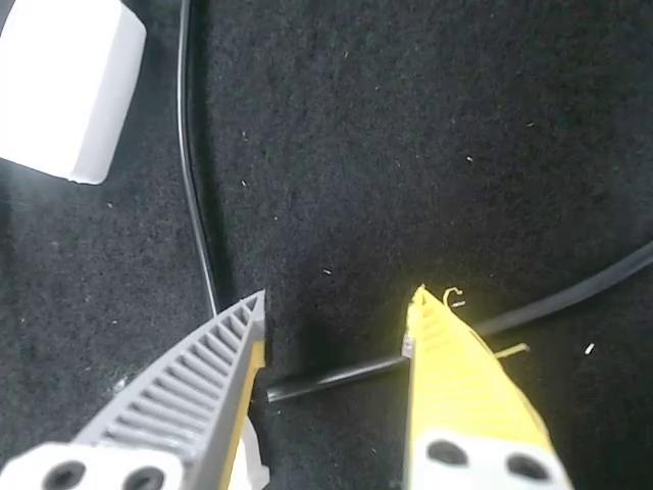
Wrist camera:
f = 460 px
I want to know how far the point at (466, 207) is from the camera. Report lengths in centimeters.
Approximately 13.4 centimeters.

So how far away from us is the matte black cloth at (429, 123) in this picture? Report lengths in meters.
Approximately 0.136 meters.

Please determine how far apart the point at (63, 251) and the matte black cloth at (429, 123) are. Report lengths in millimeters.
Approximately 115 millimeters.

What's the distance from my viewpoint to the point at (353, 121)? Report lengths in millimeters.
Approximately 137 millimeters.

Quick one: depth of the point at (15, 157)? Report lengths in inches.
Approximately 4.9 inches.

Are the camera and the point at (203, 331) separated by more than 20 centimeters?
No.

